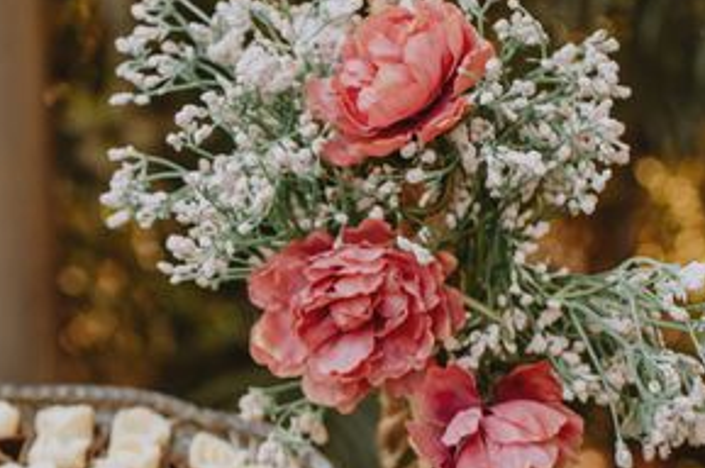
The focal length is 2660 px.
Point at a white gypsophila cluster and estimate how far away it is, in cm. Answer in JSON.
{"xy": [279, 140], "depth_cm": 117.6}
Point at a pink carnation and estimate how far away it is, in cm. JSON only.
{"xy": [352, 313], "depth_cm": 114.4}
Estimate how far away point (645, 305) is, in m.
1.164
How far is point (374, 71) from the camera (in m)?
1.129
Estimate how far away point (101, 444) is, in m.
1.442
